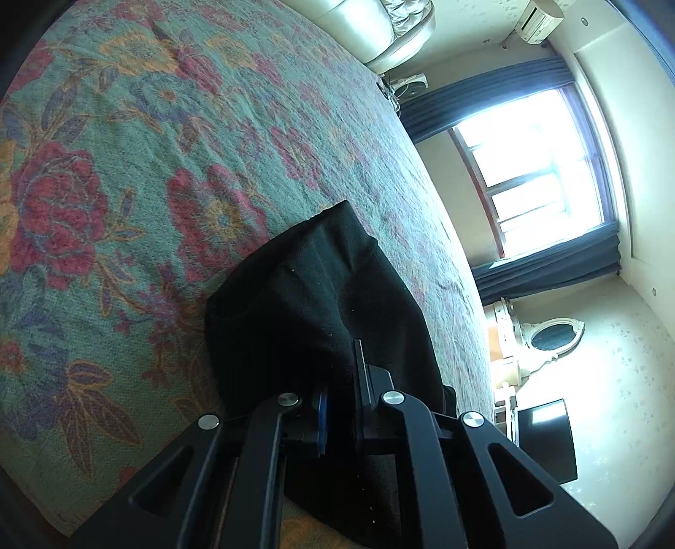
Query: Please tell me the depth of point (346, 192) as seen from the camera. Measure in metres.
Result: 0.30
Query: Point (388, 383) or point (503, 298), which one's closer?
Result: point (388, 383)
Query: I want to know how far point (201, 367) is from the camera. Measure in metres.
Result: 0.11
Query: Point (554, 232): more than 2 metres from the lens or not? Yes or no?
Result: Yes.
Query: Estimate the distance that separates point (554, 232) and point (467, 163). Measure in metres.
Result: 1.49
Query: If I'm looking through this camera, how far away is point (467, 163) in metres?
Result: 2.48
